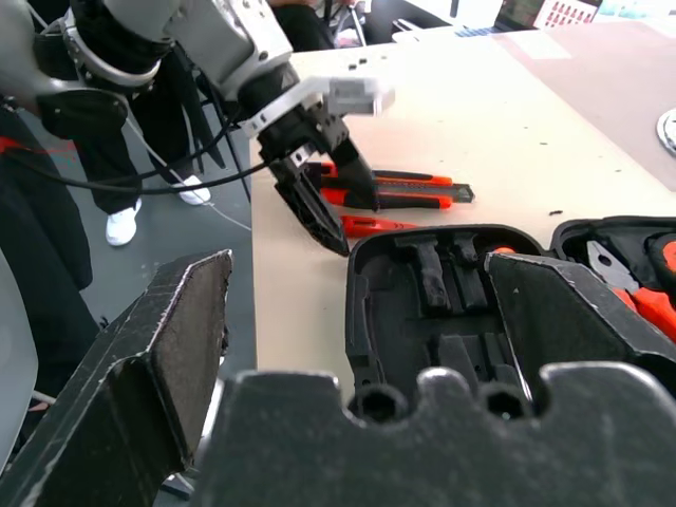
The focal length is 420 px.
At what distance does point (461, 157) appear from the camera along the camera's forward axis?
430mm

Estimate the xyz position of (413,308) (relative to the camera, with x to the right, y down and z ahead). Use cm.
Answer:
(5.5, 4.0, 29.0)

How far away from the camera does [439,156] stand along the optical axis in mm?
433

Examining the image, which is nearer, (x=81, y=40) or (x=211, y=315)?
(x=211, y=315)

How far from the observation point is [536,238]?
0.34 m

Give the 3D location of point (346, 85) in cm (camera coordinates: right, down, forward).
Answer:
(0.8, -10.8, 27.2)

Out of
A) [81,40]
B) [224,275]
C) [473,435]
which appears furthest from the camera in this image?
[81,40]

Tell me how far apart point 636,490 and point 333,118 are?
0.29m

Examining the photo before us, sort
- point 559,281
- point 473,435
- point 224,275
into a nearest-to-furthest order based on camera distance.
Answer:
point 473,435
point 559,281
point 224,275

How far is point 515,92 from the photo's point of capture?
0.53 meters

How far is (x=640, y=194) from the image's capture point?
37.4 centimetres

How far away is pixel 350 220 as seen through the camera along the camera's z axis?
350mm

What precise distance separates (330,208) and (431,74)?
1.179 ft

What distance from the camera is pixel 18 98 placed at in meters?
0.28

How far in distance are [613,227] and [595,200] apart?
2.89 inches

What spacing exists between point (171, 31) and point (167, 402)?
0.28m

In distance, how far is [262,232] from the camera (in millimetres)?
362

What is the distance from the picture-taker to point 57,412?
0.05m

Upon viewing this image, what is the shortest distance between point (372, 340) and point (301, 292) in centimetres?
7.3

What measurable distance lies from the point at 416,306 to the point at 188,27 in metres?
0.24

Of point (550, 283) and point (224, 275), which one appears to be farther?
point (224, 275)

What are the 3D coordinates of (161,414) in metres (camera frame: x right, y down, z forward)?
(-0.027, 0.025, 0.064)

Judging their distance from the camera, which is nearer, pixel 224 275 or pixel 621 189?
pixel 224 275
